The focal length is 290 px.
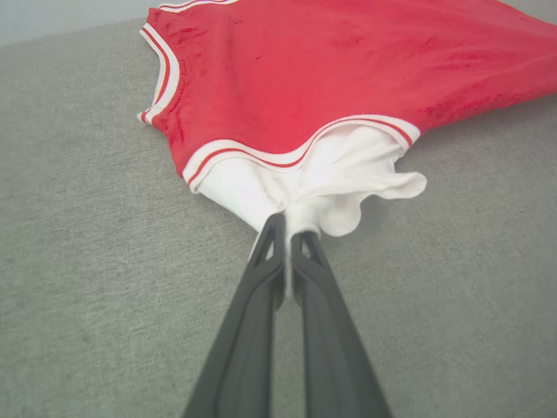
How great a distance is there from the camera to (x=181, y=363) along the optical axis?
0.149 m

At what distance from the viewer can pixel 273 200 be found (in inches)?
5.92

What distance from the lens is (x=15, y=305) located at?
0.163 metres

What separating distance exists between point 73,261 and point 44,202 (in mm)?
54

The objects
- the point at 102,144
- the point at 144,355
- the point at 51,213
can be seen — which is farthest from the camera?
the point at 102,144

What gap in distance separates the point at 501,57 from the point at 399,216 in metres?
0.191

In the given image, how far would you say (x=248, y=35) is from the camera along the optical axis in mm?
277

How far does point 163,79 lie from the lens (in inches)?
9.64

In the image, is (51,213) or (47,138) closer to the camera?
(51,213)

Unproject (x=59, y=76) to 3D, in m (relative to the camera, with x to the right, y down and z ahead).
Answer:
(-0.209, -0.126, 0.276)

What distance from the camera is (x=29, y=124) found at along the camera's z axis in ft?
0.778

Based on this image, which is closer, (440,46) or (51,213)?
(51,213)

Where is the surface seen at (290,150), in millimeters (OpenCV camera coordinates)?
(9, -42, 200)

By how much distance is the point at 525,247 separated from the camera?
17.0 centimetres

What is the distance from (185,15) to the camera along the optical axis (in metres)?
0.302

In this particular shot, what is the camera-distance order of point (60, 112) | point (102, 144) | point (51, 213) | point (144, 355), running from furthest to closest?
point (60, 112) → point (102, 144) → point (51, 213) → point (144, 355)

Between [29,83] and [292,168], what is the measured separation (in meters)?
0.278

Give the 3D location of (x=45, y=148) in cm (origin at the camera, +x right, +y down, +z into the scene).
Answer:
(-17.5, -4.6, 22.0)

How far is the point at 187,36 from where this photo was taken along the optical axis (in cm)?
27.8

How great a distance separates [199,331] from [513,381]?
16.9cm

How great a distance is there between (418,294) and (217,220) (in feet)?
0.423

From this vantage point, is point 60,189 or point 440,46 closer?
point 60,189

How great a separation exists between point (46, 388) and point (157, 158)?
143 mm
